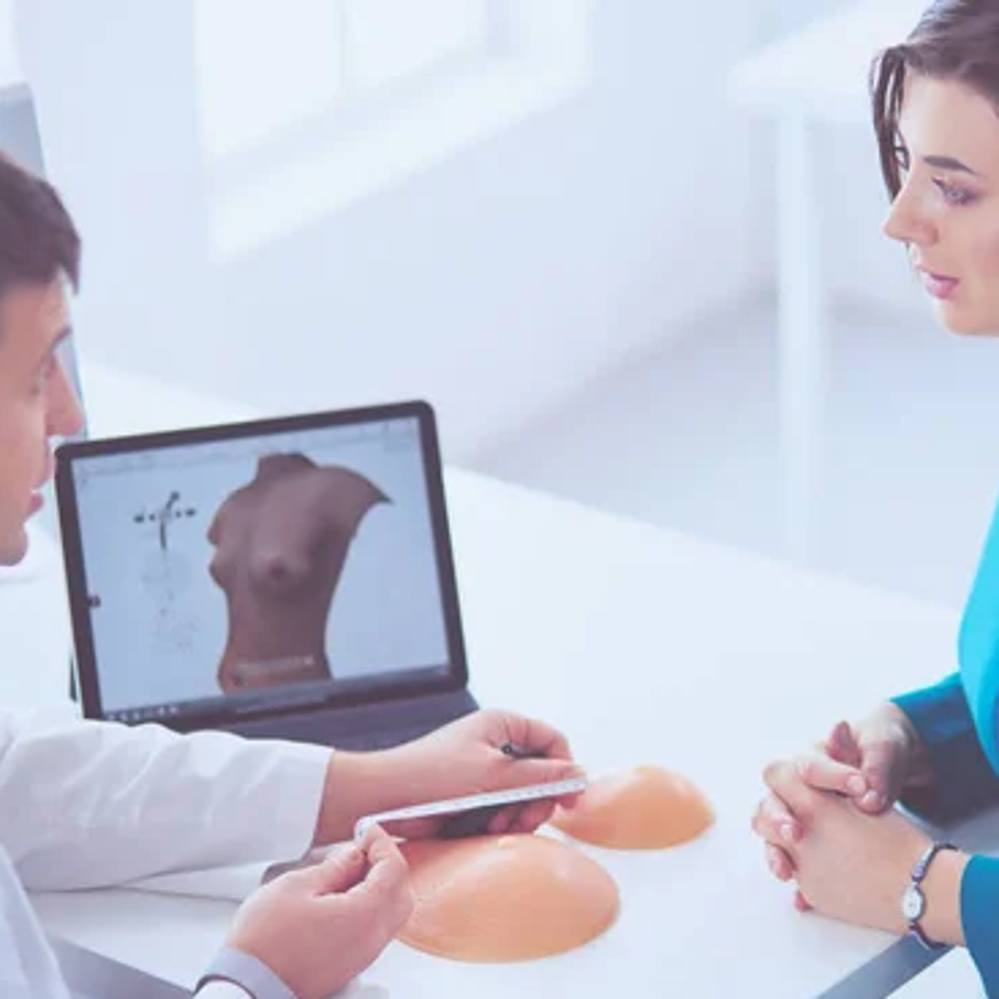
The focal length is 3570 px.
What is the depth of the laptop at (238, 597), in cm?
264.0
